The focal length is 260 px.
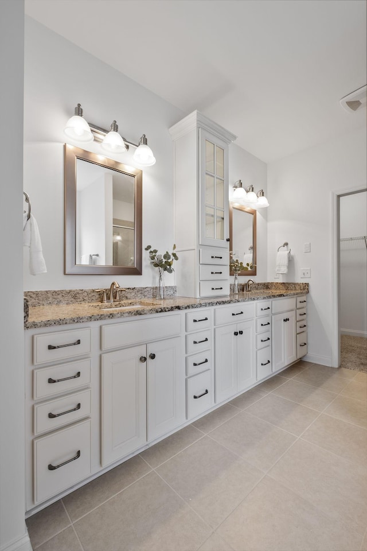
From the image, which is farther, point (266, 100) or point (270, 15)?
point (266, 100)

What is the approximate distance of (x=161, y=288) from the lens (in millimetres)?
2230

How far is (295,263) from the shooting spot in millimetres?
3404

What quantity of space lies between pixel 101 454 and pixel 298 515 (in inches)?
38.2

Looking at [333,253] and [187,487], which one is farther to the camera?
[333,253]

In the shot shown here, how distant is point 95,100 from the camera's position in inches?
76.6

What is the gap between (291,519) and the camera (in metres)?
1.15

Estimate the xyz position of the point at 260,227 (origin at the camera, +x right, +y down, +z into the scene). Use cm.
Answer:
(106, -66, 355)

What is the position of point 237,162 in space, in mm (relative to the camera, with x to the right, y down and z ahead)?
(675, -1411, 3205)

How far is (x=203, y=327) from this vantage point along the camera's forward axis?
1.88m

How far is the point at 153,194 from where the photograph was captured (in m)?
2.31

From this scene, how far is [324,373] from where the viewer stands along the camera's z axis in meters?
2.85

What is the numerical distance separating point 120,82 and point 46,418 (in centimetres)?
241

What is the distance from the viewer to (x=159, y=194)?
92.8 inches

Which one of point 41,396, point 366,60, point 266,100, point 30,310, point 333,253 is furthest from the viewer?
point 333,253

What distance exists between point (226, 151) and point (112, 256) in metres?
1.59

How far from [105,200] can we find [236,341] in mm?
1554

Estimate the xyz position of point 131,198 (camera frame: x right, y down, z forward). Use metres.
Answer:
(-0.44, -0.64, 2.13)

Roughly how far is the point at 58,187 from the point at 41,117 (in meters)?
0.45

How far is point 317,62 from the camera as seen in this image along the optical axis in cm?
200

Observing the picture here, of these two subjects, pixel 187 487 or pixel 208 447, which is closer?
pixel 187 487

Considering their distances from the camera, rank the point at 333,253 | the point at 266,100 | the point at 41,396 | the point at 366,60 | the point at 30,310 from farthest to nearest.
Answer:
the point at 333,253
the point at 266,100
the point at 366,60
the point at 30,310
the point at 41,396

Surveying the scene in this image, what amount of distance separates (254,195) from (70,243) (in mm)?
2270
